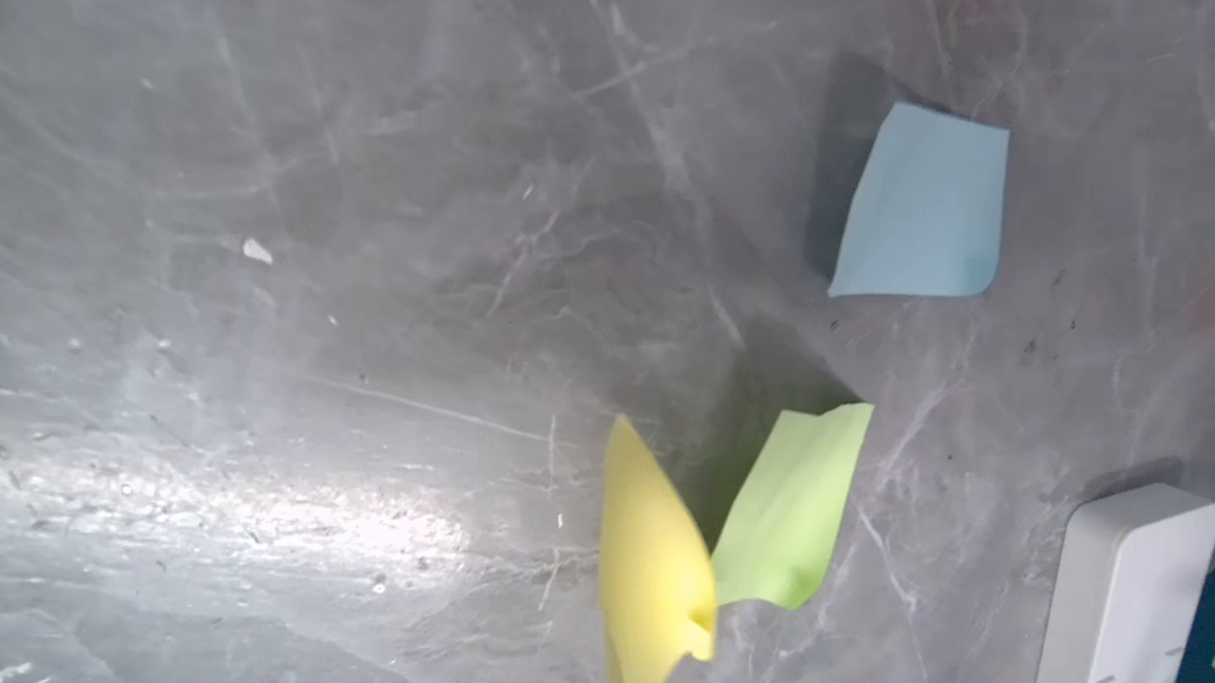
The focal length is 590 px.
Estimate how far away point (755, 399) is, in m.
0.189
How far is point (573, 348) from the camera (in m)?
0.165
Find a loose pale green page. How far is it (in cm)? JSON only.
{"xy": [794, 510], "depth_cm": 20.0}
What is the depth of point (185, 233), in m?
0.128
